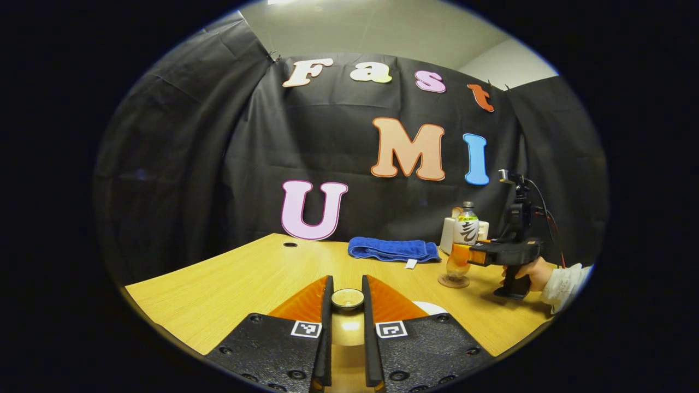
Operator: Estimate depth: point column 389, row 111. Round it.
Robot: 75 cm
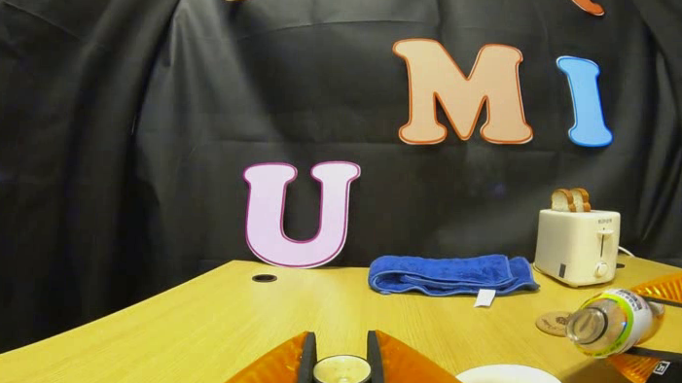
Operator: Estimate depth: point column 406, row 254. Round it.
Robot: 72 cm
